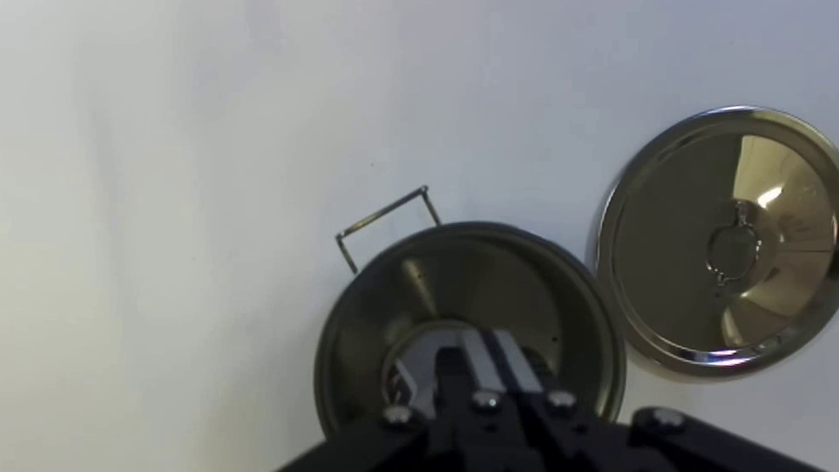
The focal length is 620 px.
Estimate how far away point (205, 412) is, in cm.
23.7
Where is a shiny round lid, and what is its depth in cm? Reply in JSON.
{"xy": [731, 233], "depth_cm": 22.7}
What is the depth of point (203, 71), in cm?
21.3
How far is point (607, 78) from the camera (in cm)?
21.8
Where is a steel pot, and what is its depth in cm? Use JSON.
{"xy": [472, 275], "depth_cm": 21.6}
